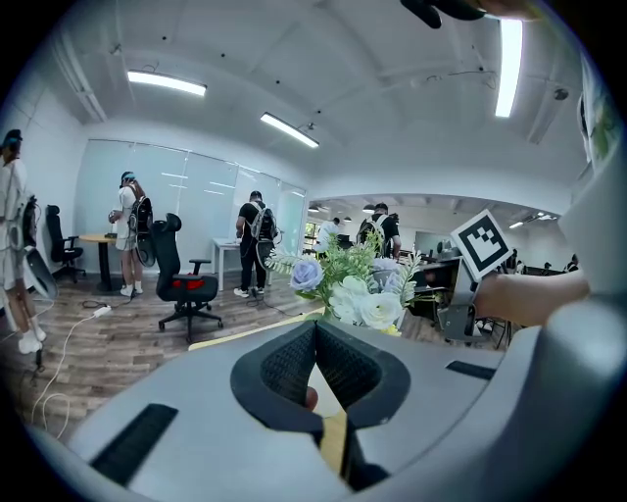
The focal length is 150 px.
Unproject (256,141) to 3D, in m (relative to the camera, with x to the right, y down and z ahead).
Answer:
(-1.509, -2.725, 3.179)

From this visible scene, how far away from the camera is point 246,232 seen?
215.9 centimetres

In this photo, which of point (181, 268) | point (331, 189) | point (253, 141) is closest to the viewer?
point (181, 268)

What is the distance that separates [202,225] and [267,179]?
2019mm

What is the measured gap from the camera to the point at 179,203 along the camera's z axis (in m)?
2.300

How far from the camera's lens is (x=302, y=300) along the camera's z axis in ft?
8.168

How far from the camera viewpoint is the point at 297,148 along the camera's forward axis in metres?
4.037

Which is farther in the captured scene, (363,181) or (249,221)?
(363,181)

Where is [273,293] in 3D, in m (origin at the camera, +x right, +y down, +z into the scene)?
(-0.752, 0.835, 2.583)

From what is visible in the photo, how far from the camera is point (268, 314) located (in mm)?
1907

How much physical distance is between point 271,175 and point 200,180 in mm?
1811

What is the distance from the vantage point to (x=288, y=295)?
259.6cm

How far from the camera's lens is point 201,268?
2.776 m

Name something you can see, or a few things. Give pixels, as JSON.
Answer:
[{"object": "bouquet", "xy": [353, 285]}]

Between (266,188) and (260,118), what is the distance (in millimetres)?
1817

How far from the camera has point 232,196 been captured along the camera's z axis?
10.152ft

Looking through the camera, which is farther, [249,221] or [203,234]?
[203,234]

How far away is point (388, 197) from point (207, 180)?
4.242 metres
